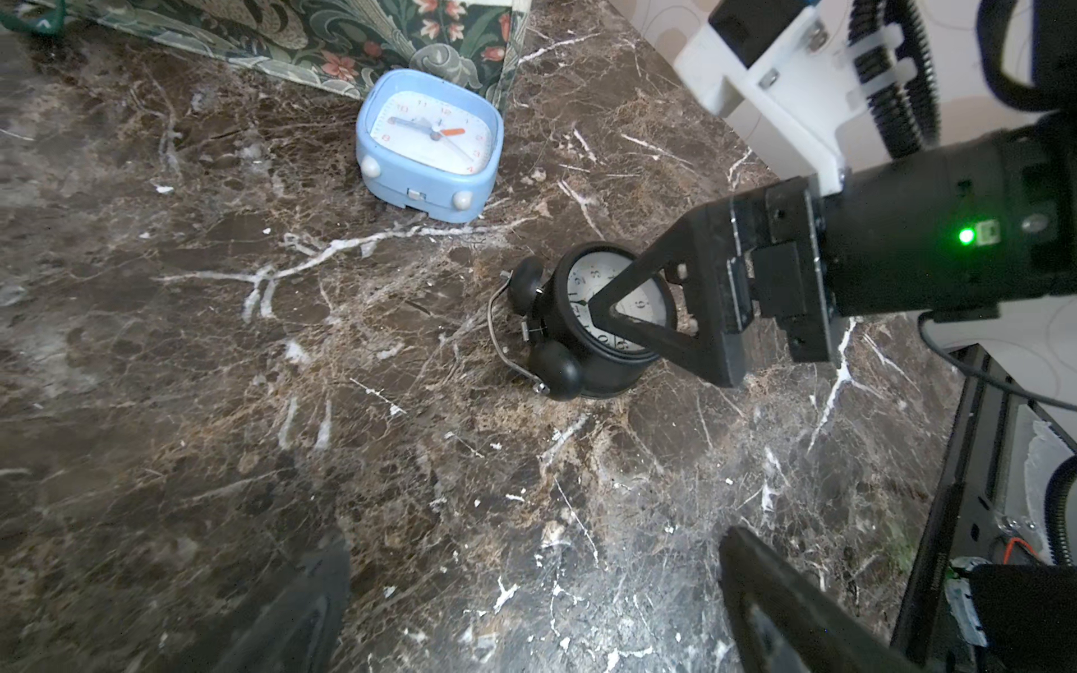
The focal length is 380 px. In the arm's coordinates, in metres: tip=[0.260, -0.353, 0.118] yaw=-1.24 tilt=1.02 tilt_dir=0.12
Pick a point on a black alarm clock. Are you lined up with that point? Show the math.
Black alarm clock: pixel (581, 360)
Going straight down, the gripper lands at: (462, 557)
Error right in the image ≈ 0.051 m
Error up in the image ≈ 0.088 m
Image right, in the arm's axes = (cos(yaw), sin(yaw)) = (cos(-1.24), sin(-1.24)) = (0.325, -0.946)
Image up, in the arm's axes = (-sin(yaw), cos(yaw)) = (0.946, 0.325)
Move = error right * image right + error up * image up = 0.051 * (0.325, -0.946) + 0.088 * (0.946, 0.325) = (0.100, -0.020) m
Target = tip + move = (0.260, -0.353) + (0.100, -0.020) = (0.360, -0.373) m
Distance to move = sqrt(0.100^2 + (-0.020)^2) = 0.102 m
Lined up (within 0.02 m)? 0.102 >= 0.02, so no
